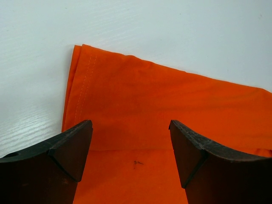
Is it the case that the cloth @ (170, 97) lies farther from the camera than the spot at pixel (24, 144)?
Yes.
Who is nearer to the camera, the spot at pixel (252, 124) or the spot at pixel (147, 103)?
The spot at pixel (147, 103).
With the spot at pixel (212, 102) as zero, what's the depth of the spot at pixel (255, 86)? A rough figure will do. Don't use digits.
Four centimetres.
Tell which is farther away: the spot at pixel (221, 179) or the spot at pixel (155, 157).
The spot at pixel (155, 157).
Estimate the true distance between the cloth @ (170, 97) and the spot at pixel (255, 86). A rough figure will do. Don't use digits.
Nineteen centimetres.
